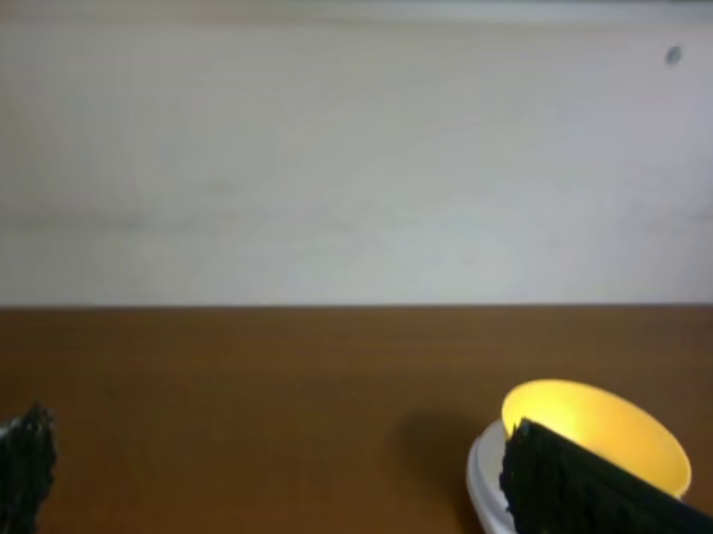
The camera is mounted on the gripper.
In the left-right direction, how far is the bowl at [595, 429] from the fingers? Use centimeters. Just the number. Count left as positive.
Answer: -25.2
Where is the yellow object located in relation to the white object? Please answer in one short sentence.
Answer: The yellow object is on top of the white object.
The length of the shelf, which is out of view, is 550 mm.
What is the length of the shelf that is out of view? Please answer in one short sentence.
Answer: The shelf is 550 mm long.
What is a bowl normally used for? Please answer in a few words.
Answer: Holding food
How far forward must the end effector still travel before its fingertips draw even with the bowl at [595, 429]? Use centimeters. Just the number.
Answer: 22.8
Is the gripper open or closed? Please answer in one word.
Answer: Open
